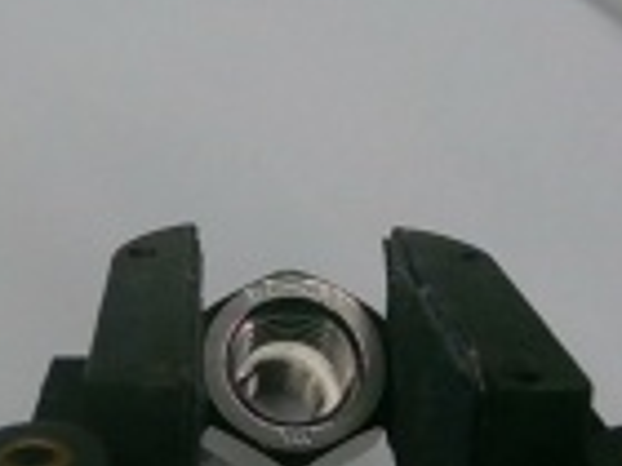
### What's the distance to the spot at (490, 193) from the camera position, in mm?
Estimated at 203 millimetres.

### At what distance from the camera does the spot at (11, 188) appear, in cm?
Estimated at 20 centimetres.

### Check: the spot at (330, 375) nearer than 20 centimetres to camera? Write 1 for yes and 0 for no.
1

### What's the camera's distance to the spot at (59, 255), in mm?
About 189 millimetres from the camera.

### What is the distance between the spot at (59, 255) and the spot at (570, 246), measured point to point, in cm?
Around 10 centimetres.

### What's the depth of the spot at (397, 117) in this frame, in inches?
Looks like 8 inches.

